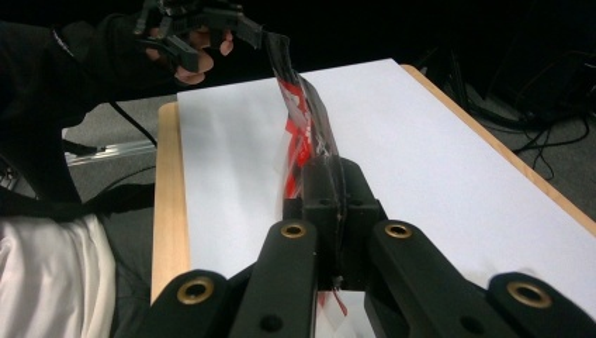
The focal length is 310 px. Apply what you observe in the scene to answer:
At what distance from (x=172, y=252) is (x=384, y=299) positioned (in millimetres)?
383

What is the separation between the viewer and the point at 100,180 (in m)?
1.319

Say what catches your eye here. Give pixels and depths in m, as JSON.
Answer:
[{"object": "packet", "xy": [305, 133], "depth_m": 0.131}]

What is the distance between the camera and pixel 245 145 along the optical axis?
1.713 ft

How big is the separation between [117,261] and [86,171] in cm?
116.5

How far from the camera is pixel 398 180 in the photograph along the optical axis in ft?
1.519

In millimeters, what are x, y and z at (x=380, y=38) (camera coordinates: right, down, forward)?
(374, -586, 1376)

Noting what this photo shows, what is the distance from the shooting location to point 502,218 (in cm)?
41.3

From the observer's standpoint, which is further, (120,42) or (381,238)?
(120,42)

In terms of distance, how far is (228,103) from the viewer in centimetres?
60.8

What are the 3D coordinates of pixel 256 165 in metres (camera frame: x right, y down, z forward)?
(-0.065, -0.005, 0.488)

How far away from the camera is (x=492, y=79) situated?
1.676m

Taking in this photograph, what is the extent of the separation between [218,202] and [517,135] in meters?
1.665

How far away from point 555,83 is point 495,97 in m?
0.326

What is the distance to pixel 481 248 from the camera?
382mm

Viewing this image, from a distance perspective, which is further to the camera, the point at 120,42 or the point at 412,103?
the point at 412,103

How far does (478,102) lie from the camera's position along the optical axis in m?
1.734

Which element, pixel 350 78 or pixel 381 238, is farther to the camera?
pixel 350 78
